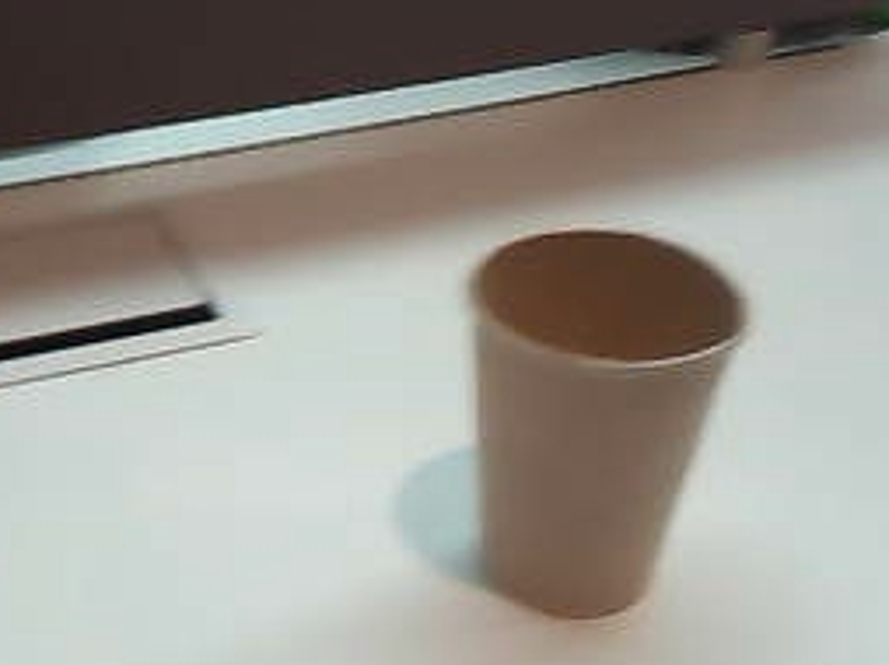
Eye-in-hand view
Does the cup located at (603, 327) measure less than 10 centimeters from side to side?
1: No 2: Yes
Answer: 2
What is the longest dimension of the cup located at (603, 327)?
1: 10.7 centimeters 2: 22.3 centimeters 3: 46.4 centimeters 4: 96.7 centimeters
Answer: 1
